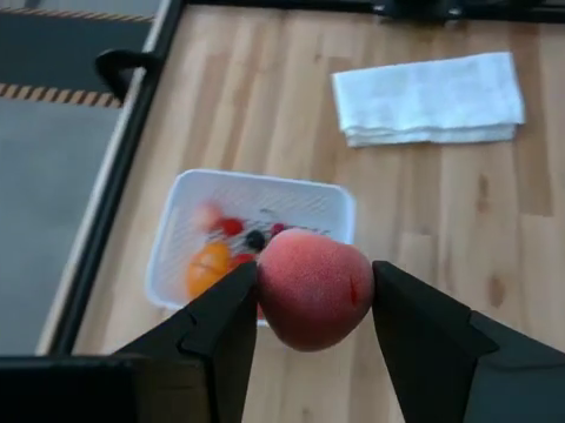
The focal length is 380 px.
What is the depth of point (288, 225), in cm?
46.7
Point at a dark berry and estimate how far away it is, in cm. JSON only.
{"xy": [253, 239], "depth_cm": 45.3}
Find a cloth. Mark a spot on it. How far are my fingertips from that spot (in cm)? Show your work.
Where the fingertips would meet: pixel (321, 281), depth ≈ 11.0 cm
Cloth: pixel (439, 100), depth ≈ 50.4 cm
Forward = object depth - fingertip depth = 50.4 - 11.0 = 39.4 cm
Right of the fingertips ≈ 19.3 cm
Down from the fingertips ≈ -17.1 cm
Straight-line distance = √(forward² + right² + down²) = √(39.4² + 19.3² + (-17.1)²) = 47.1 cm
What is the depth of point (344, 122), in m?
0.50
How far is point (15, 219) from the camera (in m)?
1.52
